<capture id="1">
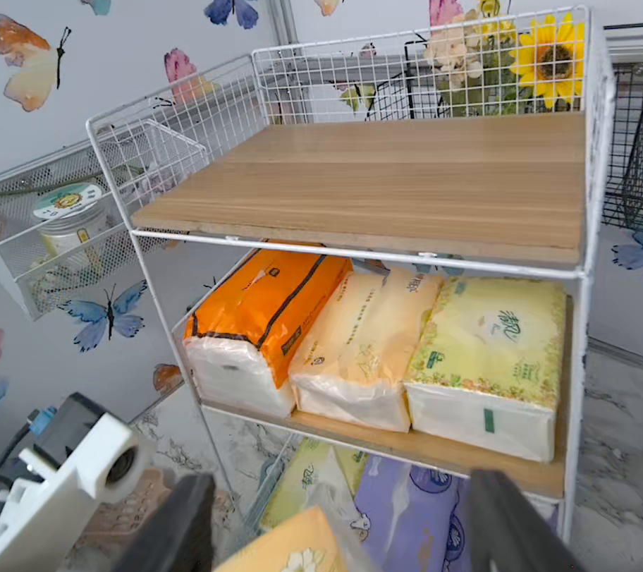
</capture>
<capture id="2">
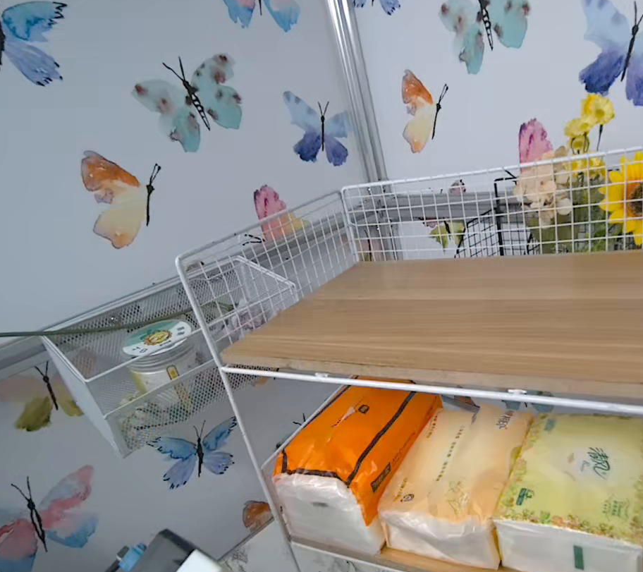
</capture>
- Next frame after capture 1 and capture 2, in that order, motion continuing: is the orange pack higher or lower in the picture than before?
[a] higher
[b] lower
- b
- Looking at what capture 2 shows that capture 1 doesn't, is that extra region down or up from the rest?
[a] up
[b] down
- a
